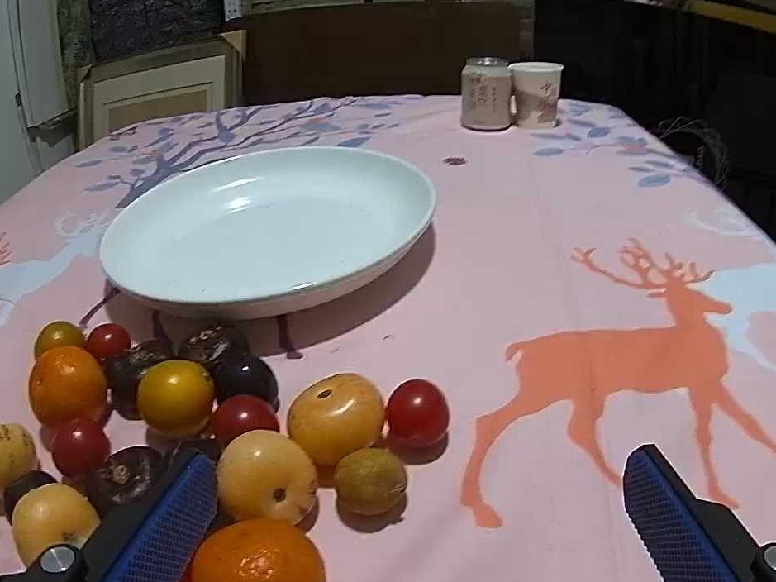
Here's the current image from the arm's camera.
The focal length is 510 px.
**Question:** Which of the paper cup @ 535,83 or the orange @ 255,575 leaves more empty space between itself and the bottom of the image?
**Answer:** the paper cup

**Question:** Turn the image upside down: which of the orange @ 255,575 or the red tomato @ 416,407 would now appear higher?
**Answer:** the orange

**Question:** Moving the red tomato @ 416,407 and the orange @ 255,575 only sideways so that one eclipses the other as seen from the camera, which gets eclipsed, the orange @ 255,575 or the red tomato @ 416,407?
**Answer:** the red tomato

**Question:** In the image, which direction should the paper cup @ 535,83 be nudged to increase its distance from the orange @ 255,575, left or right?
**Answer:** right

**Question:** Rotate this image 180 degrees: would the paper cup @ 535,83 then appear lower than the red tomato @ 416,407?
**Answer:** yes

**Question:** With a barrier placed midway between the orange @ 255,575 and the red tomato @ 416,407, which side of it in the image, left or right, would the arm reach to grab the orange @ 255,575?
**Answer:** left

